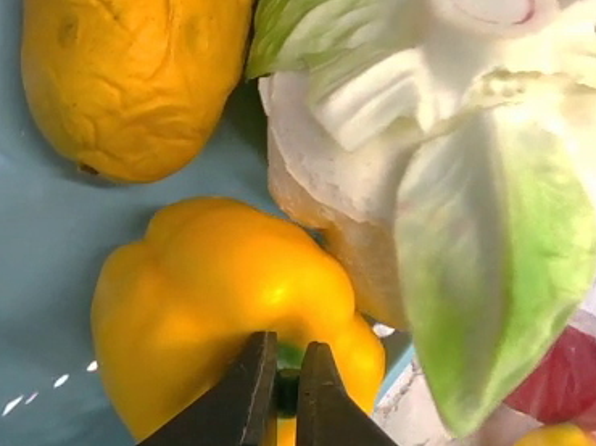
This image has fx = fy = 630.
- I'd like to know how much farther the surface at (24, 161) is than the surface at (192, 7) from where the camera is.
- ~3.5 centimetres
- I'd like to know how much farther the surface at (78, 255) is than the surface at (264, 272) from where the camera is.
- ~6.3 centimetres
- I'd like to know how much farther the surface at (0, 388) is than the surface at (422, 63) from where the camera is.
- ~5.2 centimetres
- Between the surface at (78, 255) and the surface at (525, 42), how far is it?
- ~14.9 centimetres
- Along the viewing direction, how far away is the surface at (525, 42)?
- ~14.1 centimetres
